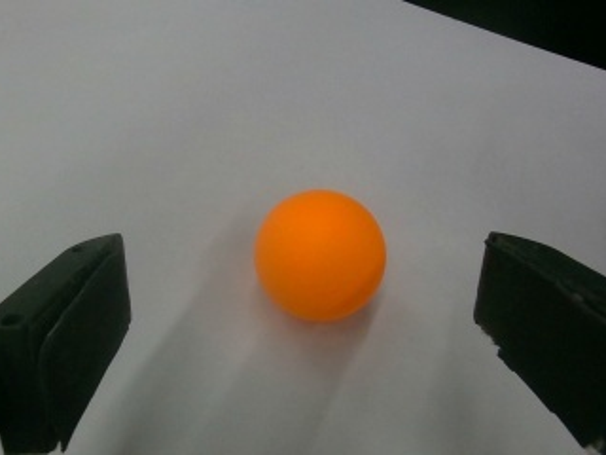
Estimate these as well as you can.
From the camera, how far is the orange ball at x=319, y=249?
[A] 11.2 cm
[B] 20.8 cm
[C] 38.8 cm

A

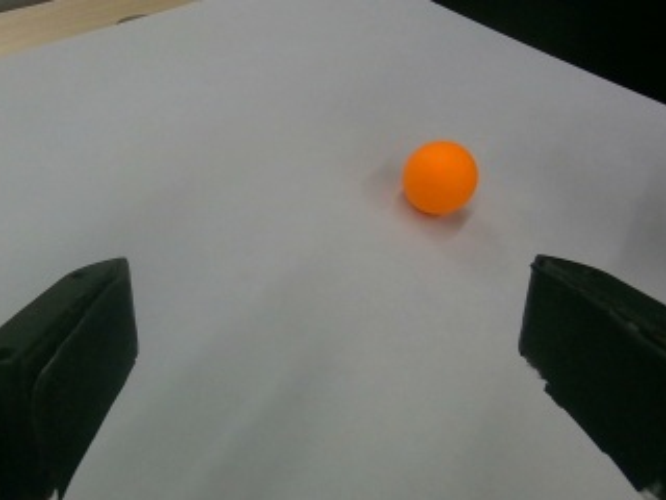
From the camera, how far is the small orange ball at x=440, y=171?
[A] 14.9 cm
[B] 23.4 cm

B

